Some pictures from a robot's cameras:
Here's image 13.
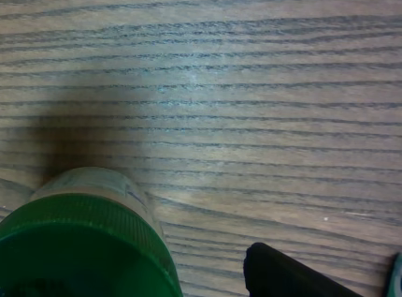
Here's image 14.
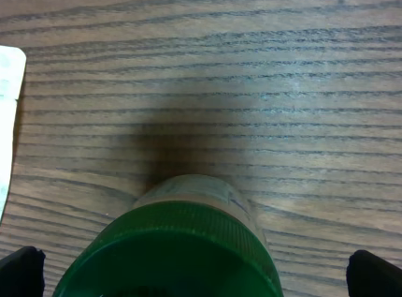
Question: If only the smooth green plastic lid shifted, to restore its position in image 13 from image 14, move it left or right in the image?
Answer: left

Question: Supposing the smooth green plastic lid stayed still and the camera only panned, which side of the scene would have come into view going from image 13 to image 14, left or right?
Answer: left

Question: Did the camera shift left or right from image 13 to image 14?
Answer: left

